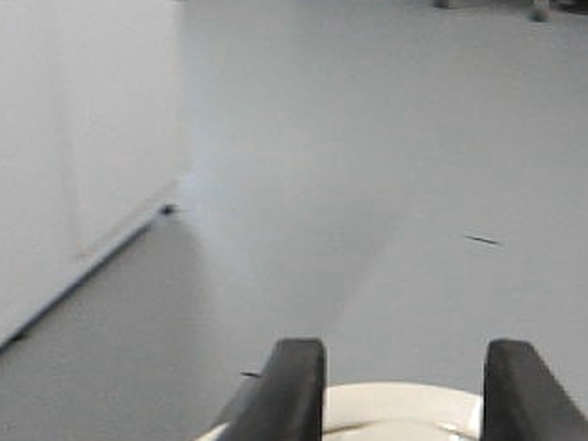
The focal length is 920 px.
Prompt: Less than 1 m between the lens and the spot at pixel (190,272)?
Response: No

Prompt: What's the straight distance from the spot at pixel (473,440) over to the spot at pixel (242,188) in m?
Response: Approx. 2.49 m

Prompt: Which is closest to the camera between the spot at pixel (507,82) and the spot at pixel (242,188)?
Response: The spot at pixel (242,188)

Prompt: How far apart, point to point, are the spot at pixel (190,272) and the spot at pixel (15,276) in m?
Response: Approx. 0.44 m

